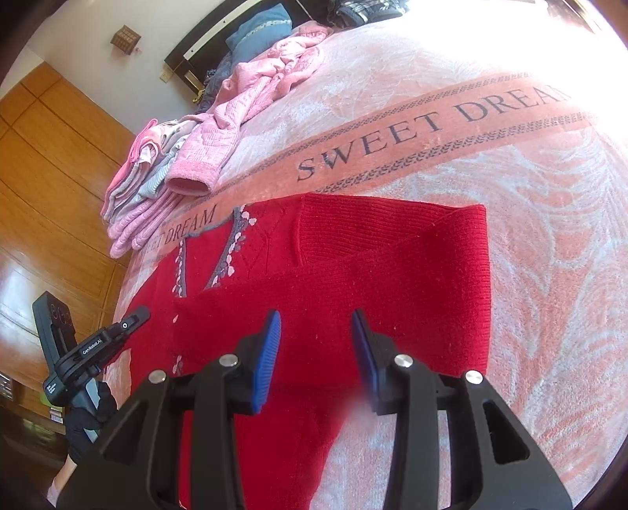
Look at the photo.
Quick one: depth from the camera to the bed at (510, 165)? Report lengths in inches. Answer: approx. 5.6 inches
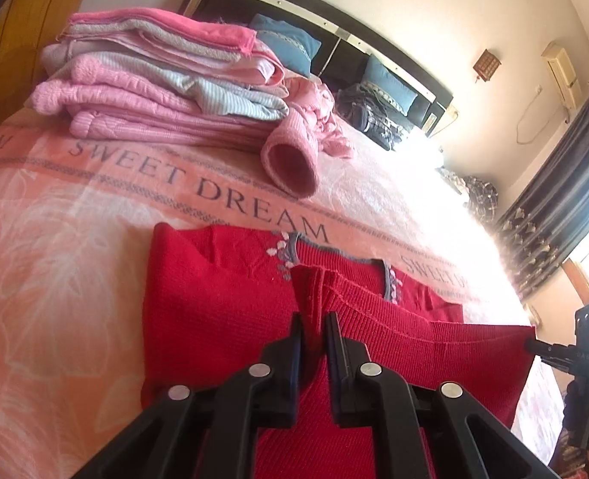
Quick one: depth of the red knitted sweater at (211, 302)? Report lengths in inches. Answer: approx. 8.3 inches
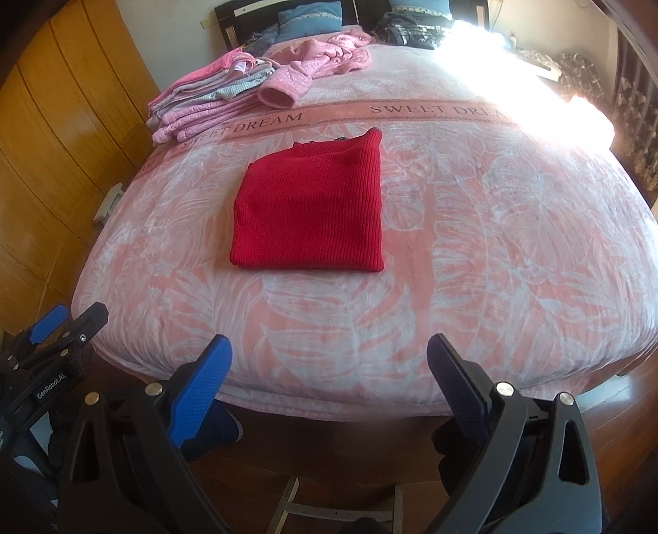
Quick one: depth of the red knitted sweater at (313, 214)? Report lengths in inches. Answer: approx. 12.9 inches
